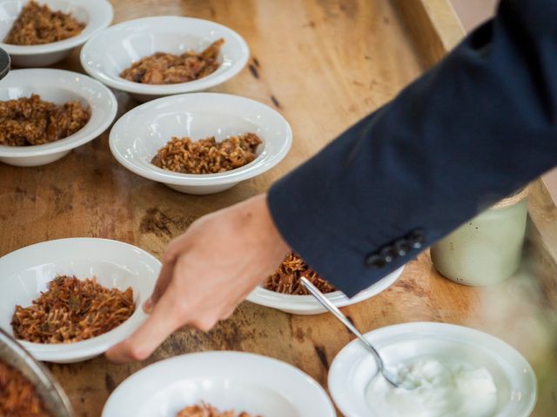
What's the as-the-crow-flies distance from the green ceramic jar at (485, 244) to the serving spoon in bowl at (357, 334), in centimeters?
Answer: It comes to 19.4 centimeters.
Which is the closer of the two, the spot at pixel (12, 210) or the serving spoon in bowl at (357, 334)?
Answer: Going with the serving spoon in bowl at (357, 334).
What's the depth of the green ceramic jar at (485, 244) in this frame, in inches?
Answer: 50.6 inches from the camera.
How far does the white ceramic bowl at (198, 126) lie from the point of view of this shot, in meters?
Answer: 1.585 meters or so.
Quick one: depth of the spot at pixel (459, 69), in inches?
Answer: I'd estimate 36.9 inches.
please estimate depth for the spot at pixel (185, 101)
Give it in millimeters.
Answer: That's 1595 millimeters.
